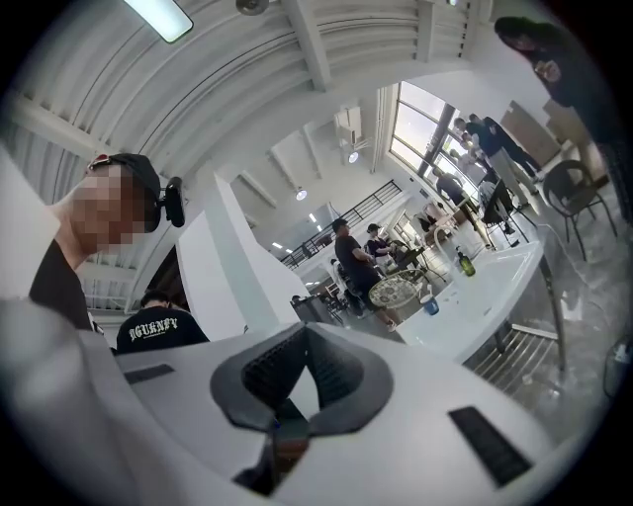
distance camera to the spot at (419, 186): 4.6 m.
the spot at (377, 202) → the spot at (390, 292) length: 5.8 m.
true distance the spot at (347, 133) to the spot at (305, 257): 5.1 m.
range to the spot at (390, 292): 1.1 m.
